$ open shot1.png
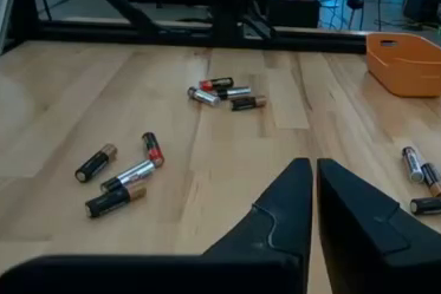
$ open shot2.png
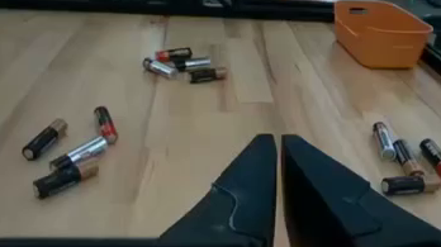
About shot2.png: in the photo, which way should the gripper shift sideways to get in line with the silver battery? left
